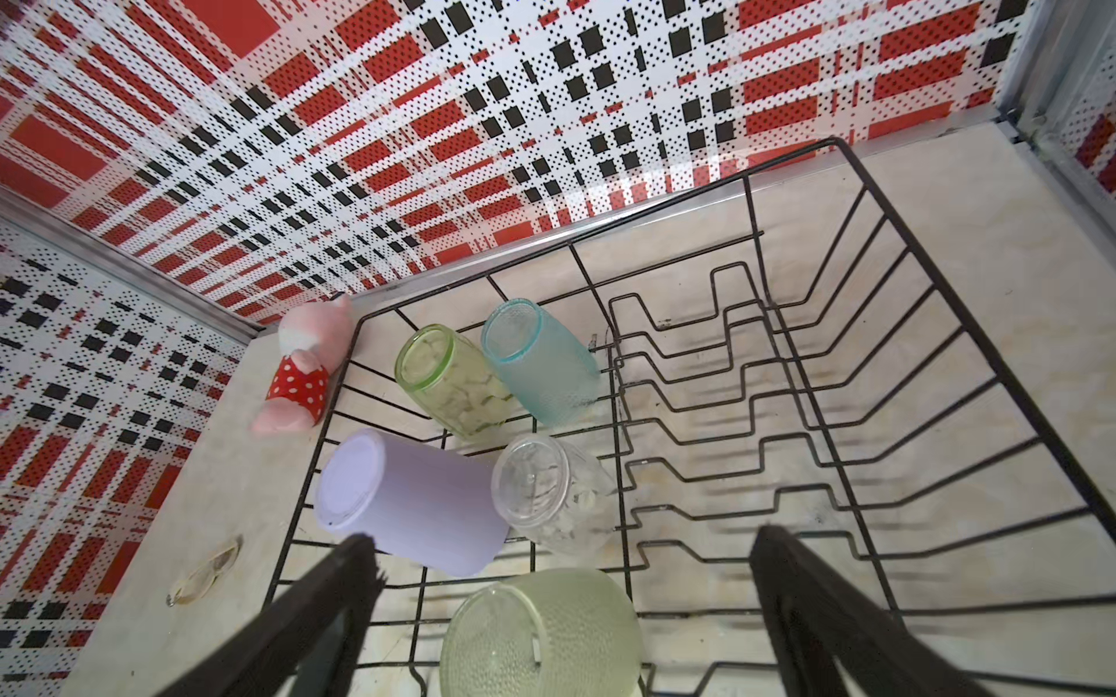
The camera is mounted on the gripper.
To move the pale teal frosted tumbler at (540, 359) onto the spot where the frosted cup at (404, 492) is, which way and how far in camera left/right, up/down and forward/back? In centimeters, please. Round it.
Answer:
9 cm to the left, 8 cm down, 4 cm back.
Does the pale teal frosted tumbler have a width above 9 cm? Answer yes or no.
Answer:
No.
